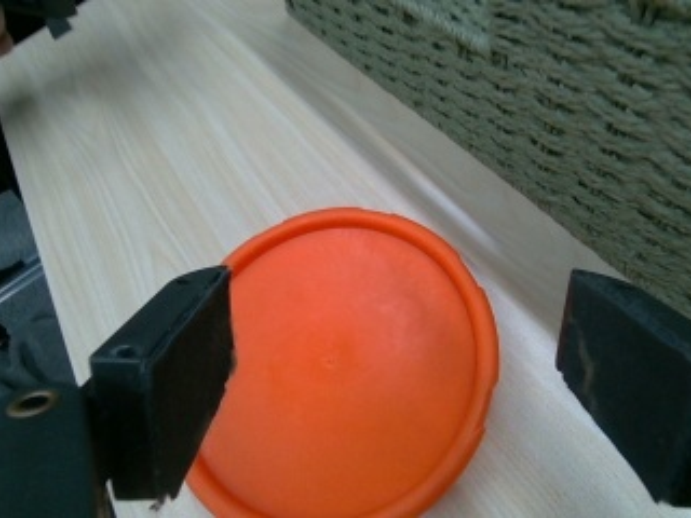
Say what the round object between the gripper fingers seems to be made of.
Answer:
It seems to be made of plastic.
In terms of depth, which comes first from the camera: the spot at pixel (x=530, y=437) or the spot at pixel (x=117, y=195)?
Answer:
spot at pixel (x=530, y=437)
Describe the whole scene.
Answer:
A round orange object with a raised rim lies on a pale, wood-grained surface between two dark gripper fingers. A greenish woven basket or box sits along the upper right. Some dark and grey items are partly visible at the left edge.
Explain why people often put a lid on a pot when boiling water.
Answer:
A lid traps heat and steam, so the water boils faster.
Measure how much further back the spot at pixel (x=344, y=74) is relative to the spot at pixel (x=288, y=281). Measure in inches.
Answer:
3.4
Which is nearer to the camera, would you say: the disc at (x=357, y=367) or the spot at pixel (x=89, y=113)?
Answer:
disc at (x=357, y=367)
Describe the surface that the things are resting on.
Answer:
It is a light-coloured surface with a wood-grain look.
